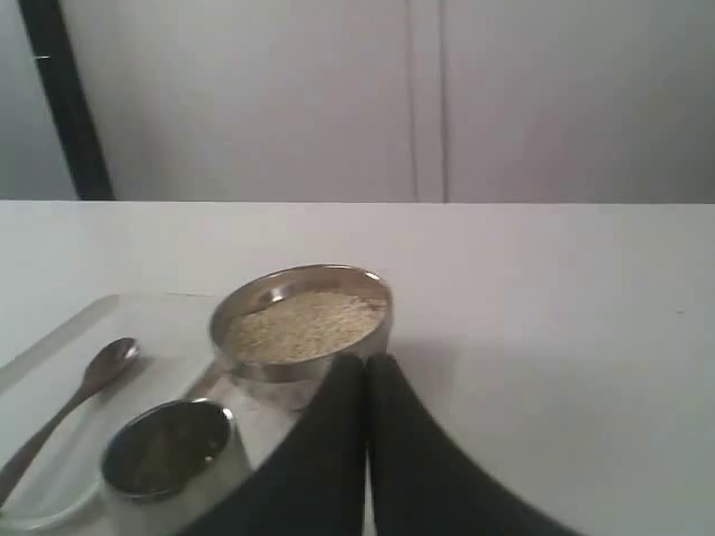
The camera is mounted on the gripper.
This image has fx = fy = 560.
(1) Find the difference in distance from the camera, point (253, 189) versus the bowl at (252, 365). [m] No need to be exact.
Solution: From the viewpoint, point (253, 189) is farther than the bowl at (252, 365) by approximately 0.95 meters.
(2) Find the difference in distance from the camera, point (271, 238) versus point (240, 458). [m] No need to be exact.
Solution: From the viewpoint, point (271, 238) is farther than point (240, 458) by approximately 0.44 meters.
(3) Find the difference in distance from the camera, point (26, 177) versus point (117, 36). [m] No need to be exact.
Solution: From the viewpoint, point (26, 177) is farther than point (117, 36) by approximately 0.26 meters.
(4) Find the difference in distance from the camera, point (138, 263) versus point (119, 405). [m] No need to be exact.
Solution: From the viewpoint, point (138, 263) is farther than point (119, 405) by approximately 0.24 meters.
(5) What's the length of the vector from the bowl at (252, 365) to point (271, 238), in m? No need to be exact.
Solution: The distance separating the bowl at (252, 365) and point (271, 238) is roughly 0.37 meters.
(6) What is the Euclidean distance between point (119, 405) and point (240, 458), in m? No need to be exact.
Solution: The distance from point (119, 405) to point (240, 458) is 0.21 meters.
